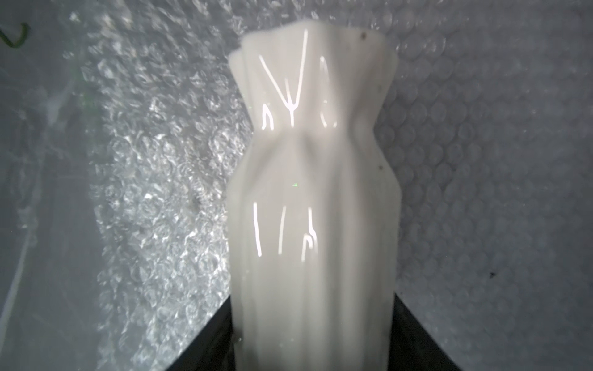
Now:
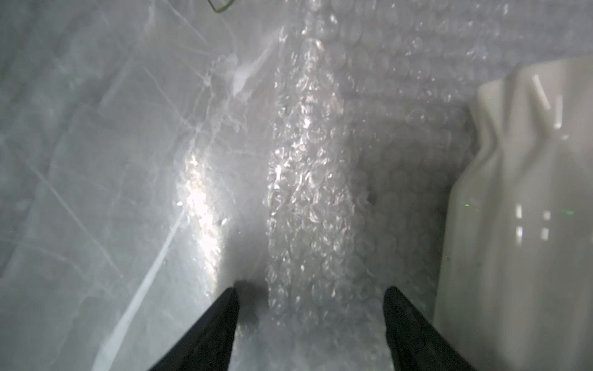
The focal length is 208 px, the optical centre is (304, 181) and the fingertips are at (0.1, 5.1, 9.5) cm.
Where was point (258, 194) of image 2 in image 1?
[92, 214]
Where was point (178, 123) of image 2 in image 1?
[5, 157]
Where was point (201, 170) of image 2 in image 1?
[36, 197]
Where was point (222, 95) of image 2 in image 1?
[40, 126]
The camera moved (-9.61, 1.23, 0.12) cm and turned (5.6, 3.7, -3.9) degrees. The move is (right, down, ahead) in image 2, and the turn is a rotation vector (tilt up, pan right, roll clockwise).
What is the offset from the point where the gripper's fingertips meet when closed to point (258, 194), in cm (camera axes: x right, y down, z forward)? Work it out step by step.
Same point in image 1: (92, 214)
Lens distortion: small
With the camera's turn undone = (92, 214) rotated by (-5.6, -3.7, 3.9) degrees = (56, 222)
Parallax in x = 56 − 258 = -202 px
Pixels from centre = 56 − 304 = -248 px
Depth = (focal length × move right − pixels from centre × move ahead) / parallax = (208 × (-9.61) − (-248) × 0.12) / (-202) = (-1998.88 − (-29.76)) / (-202) = -1969.12 / (-202) = 9.7 cm
Right of the camera = (x − centre x) × depth / focal length = (258 − 304) × 9.7 / 208 = -2.1 cm
Down from the camera = (y − centre y) × depth / focal length = (194 − 181) × 9.7 / 208 = 0.6 cm
Offset = (right, down, depth) − fingertips = (-2.1, 0.6, 9.7) − (0.1, 5.1, 9.5) = (-2.2, -4.5, 0.2) cm
Between the fingers? no
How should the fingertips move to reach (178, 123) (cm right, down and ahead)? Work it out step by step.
Same point in image 1: (5, 157)
Lens distortion: small
With the camera's turn undone = (5, 157) rotated by (-5.6, -3.7, 3.9) degrees = (-34, 153)
Parallax in x = -34 − 178 = -212 px
Pixels from centre = -34 − 304 = -338 px
Depth = (focal length × move right − pixels from centre × move ahead) / parallax = (208 × (-9.61) − (-338) × 0.12) / (-212) = (-1998.88 − (-40.56)) / (-212) = -1958.32 / (-212) = 9.2 cm
Right of the camera ≈ -5.7 cm
Down from the camera ≈ -2.4 cm
Offset = (right, down, depth) − fingertips = (-5.7, -2.4, 9.2) − (0.1, 5.1, 9.5) = (-5.8, -7.5, -0.3) cm
Between the fingers? no
